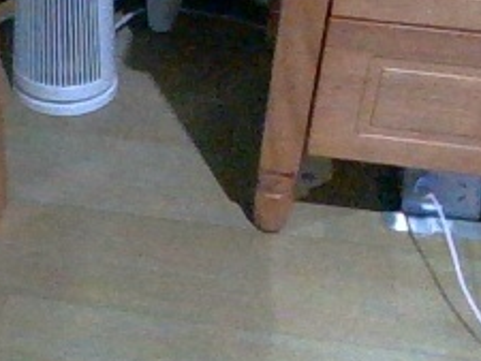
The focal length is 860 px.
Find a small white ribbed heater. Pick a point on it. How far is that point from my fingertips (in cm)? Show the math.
Where the fingertips would meet: pixel (198, 240), depth ~ 10.2 cm
Small white ribbed heater: pixel (63, 39), depth ~ 95.2 cm
Ahead = object depth - fingertip depth = 95.2 - 10.2 = 85.0 cm
Right of the fingertips ~ -7.7 cm
Down from the fingertips ~ -4.5 cm
Distance = sqrt(ahead**2 + right**2 + down**2) = sqrt(85.0**2 + (-7.7)**2 + (-4.5)**2) = 85.5 cm
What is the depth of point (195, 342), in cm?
73.8
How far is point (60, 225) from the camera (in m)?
0.856
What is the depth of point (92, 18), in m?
0.952
